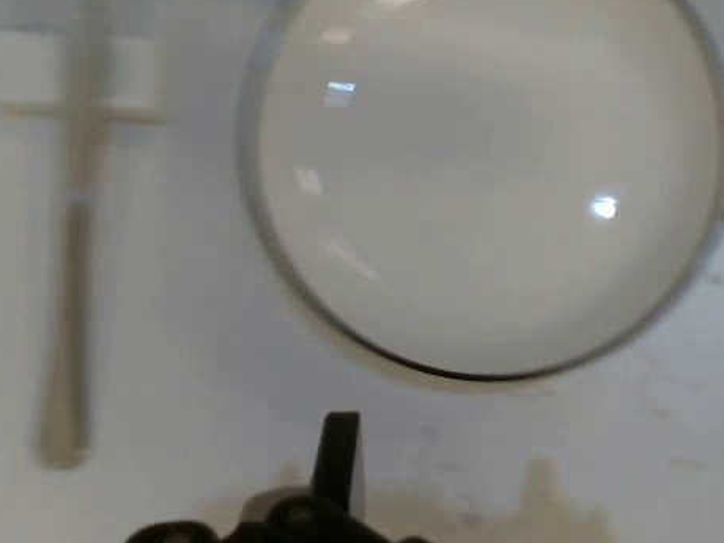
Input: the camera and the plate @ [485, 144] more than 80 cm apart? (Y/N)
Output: N
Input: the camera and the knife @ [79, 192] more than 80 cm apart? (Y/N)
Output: N
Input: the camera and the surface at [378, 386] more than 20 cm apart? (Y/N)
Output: Y
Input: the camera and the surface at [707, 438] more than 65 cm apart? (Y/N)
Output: N
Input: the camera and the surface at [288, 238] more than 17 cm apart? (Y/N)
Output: Y
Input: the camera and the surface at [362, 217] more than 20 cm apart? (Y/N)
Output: Y
